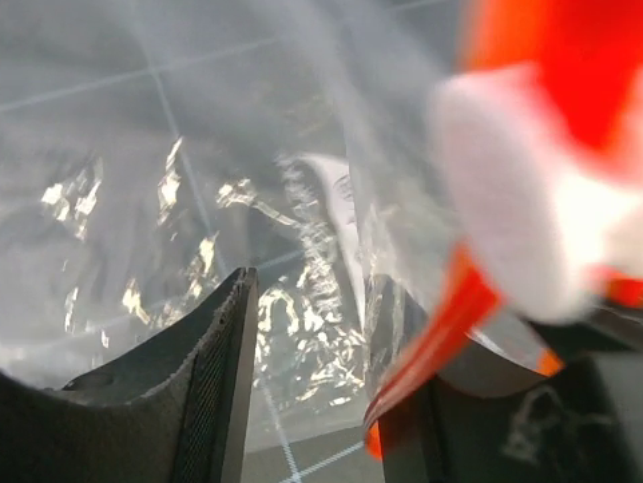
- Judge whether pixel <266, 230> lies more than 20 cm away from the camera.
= Yes
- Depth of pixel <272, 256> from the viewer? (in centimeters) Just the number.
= 26.8
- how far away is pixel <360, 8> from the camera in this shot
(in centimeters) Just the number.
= 28.1
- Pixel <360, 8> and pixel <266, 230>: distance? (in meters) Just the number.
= 0.132
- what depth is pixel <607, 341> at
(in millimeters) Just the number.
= 98
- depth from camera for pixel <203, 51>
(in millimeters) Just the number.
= 257
